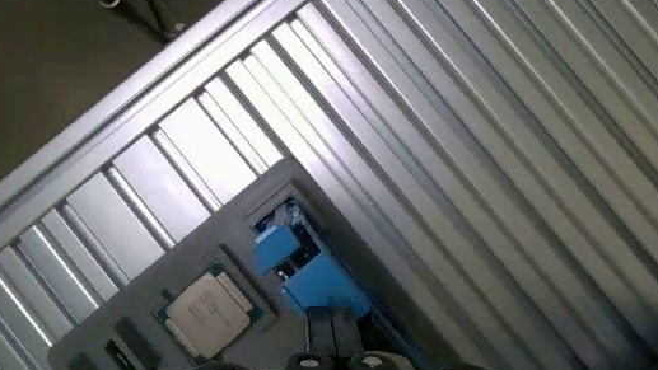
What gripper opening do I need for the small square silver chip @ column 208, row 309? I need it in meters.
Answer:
0.049
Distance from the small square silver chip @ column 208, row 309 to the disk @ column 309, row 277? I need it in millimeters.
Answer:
158
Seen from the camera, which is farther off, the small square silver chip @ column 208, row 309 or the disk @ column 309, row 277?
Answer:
small square silver chip
